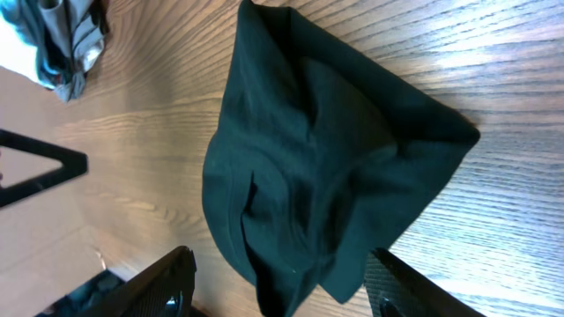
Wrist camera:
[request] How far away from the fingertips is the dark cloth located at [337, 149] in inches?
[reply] 3.8 inches
